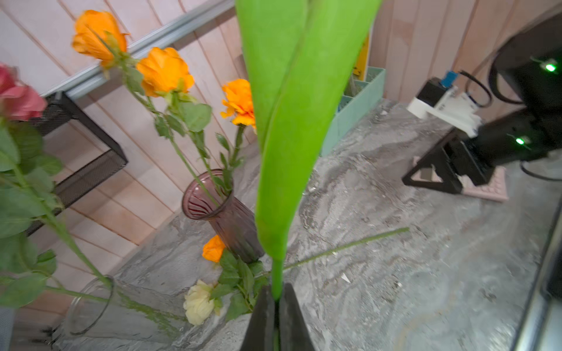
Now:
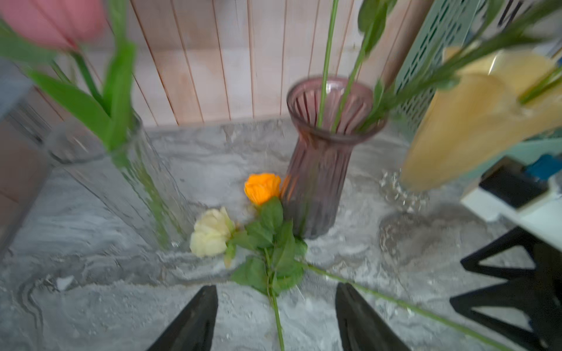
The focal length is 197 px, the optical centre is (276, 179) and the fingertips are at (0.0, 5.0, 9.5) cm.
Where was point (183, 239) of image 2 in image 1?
[184, 321]
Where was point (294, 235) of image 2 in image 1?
[247, 263]
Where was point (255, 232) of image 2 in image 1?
[226, 279]
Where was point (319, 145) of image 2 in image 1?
[220, 215]
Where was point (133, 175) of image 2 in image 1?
[125, 308]
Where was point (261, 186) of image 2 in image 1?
[212, 249]
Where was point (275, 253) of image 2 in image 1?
[244, 281]
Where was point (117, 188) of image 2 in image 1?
[121, 323]
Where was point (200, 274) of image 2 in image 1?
[207, 333]
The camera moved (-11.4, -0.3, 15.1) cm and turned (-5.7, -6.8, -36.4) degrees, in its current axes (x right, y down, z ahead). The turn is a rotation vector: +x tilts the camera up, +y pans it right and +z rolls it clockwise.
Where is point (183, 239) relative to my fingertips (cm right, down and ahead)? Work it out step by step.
In image 1: (184, 321)
Lens distortion: small, but non-square pixels can throw off triangulation
Depth by eye: about 30.9 cm
Right of the camera: about -14.4 cm
Down from the camera: about 8.8 cm
Offset = (right, down, depth) - fingertips = (-14.4, 8.8, 30.9) - (0.0, 5.0, 9.5) = (-14.4, 3.8, 21.4) cm
Is that point where the fingertips would close? no
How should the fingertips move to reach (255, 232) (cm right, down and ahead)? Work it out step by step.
In image 1: (226, 279)
Lens distortion: small, but non-square pixels can throw off triangulation
Depth by eye: about 30.3 cm
Right of the camera: about -3.2 cm
Down from the camera: about 7.7 cm
Offset = (right, down, depth) - fingertips = (-3.2, 7.7, 30.3) - (0.0, 5.0, 9.5) = (-3.2, 2.7, 20.8) cm
Is that point where the fingertips would close? no
